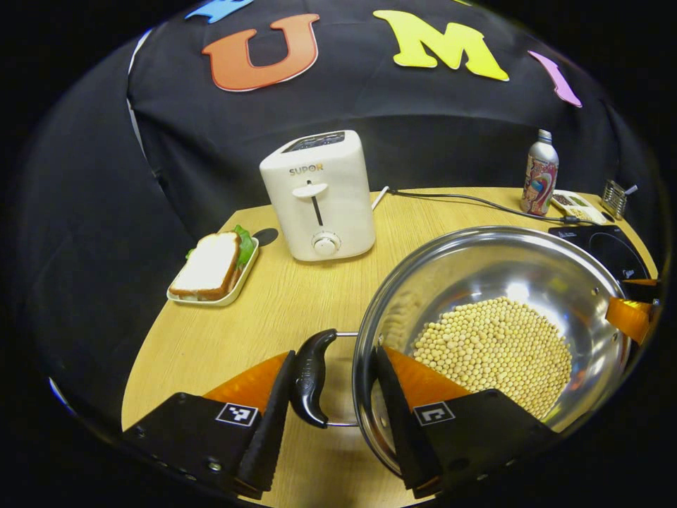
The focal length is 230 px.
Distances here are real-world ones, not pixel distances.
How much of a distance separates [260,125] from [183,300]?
0.450 meters

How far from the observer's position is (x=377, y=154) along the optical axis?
1.565ft

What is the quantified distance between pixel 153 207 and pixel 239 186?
0.882 ft

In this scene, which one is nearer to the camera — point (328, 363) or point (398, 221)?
point (328, 363)

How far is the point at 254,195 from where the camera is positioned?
1.763ft

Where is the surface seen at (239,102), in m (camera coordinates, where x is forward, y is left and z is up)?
(0.378, 0.236, 0.407)

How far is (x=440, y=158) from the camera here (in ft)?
1.535

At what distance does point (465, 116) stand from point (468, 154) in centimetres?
11.8

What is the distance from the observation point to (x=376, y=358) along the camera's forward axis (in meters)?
0.128

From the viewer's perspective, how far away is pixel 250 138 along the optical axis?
44.3 centimetres

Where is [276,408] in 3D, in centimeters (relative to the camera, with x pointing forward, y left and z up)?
(7.7, 2.9, -8.0)

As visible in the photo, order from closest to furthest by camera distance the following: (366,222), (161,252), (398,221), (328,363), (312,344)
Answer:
1. (312,344)
2. (328,363)
3. (366,222)
4. (398,221)
5. (161,252)

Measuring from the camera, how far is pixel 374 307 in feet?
0.521

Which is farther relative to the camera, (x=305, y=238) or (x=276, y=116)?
(x=276, y=116)

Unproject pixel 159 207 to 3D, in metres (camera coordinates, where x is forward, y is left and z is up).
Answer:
(0.472, 0.501, 0.152)

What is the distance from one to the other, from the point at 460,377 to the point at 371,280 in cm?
15.4

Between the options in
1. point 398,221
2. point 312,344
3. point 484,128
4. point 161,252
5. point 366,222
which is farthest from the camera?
point 161,252

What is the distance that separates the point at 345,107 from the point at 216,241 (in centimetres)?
41.8

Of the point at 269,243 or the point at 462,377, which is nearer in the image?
the point at 462,377

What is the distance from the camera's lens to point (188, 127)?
389 mm

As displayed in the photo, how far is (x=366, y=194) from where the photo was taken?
0.793ft

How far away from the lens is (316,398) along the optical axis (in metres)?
0.104

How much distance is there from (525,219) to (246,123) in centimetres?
62.6
